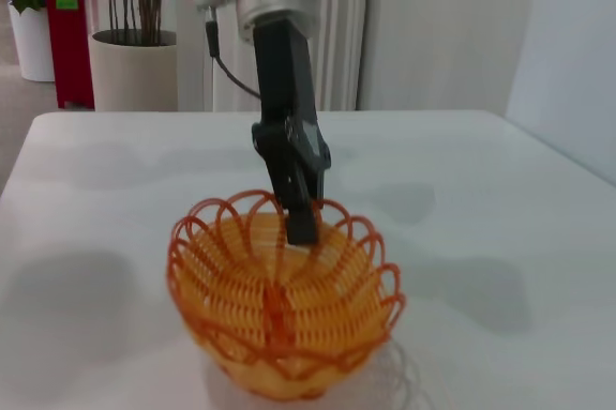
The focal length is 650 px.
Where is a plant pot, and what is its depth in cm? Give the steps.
Location: (135, 77)
Endpoints: (91, 70), (176, 70)
Span in the image = 176 − 91 = 85 px
Real span ≈ 29.0 cm
Distance from the camera = focal length × real span ÷ span in the image = 650 × 29.0 ÷ 85 = 221.8 cm
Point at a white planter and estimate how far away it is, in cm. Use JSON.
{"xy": [30, 26], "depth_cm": 293.2}
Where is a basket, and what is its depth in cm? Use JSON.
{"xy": [289, 318], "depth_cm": 40.4}
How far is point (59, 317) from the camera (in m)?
0.418
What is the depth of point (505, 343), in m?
0.422
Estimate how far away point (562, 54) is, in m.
0.761
